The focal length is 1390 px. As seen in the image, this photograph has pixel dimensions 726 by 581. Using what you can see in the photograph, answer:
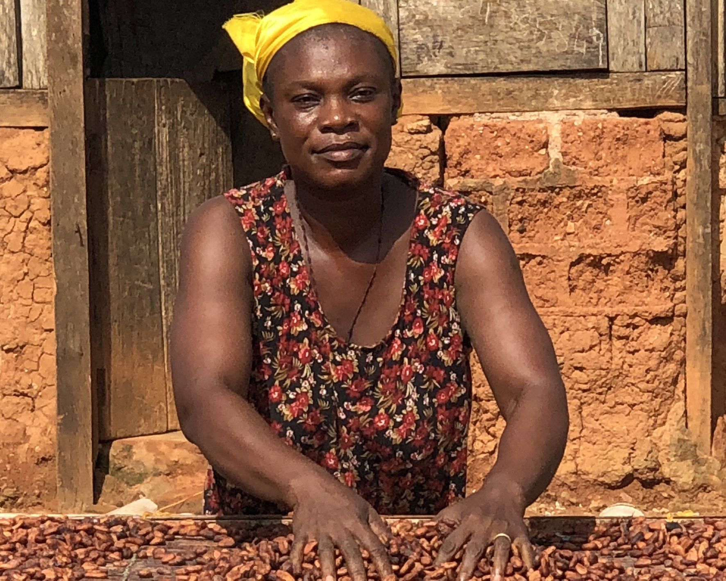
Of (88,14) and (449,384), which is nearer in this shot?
(449,384)

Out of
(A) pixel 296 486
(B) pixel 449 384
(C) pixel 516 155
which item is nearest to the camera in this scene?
(A) pixel 296 486

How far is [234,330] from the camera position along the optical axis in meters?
3.23

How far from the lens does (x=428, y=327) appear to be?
11.4ft

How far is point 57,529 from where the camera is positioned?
3.12m

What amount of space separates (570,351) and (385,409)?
8.37ft

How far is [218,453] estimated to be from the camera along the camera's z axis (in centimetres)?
308

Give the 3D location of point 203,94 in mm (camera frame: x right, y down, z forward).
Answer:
(-773, -947, 6695)

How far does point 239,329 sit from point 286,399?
0.25m

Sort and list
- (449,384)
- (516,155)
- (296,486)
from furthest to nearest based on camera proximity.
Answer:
(516,155) > (449,384) > (296,486)

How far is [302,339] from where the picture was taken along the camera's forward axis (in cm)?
342

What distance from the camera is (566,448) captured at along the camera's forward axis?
5957mm

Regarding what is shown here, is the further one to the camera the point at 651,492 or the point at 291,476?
the point at 651,492

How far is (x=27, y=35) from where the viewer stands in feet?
19.3

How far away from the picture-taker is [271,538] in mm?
3000

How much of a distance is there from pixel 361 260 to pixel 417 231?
166mm

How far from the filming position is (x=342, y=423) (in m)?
3.39

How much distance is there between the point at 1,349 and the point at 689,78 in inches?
124

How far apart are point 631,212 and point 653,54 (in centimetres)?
67

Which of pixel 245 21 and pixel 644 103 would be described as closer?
pixel 245 21

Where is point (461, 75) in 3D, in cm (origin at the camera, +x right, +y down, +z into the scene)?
(41, -90, 578)

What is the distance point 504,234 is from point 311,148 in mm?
566

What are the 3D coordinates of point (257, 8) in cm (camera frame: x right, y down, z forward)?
(-51, -138, 677)
